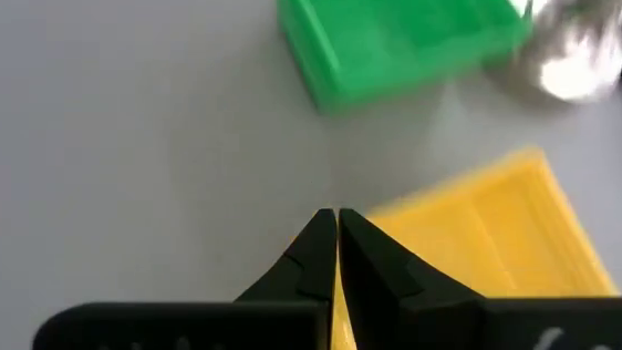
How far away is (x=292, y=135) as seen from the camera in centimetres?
25.2

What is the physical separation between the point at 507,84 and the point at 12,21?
1.219 ft

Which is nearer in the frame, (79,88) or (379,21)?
(79,88)

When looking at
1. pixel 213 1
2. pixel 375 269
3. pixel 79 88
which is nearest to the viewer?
pixel 375 269

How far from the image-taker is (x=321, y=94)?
244 millimetres

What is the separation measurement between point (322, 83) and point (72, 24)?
17.6cm

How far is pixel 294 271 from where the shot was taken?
0.068 metres

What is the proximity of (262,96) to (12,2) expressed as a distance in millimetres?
178

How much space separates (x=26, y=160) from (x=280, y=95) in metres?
0.163

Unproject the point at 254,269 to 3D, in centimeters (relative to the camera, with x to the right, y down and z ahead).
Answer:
(-3.5, 5.8, 22.2)

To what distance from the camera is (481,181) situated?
21.1cm

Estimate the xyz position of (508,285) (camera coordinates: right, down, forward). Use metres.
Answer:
(0.133, 0.074, 0.244)

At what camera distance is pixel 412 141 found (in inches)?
10.60

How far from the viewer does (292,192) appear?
24.1cm

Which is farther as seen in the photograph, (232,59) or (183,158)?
(232,59)

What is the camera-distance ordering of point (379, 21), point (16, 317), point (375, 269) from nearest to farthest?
point (375, 269)
point (16, 317)
point (379, 21)

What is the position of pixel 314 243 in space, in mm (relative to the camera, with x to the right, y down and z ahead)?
(1, 15, 81)

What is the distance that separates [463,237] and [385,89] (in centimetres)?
11.7

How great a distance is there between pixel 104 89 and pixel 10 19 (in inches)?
3.10

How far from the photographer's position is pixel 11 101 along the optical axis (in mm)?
220

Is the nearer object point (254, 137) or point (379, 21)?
point (254, 137)

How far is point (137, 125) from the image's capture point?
232 millimetres

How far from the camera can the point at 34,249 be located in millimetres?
202
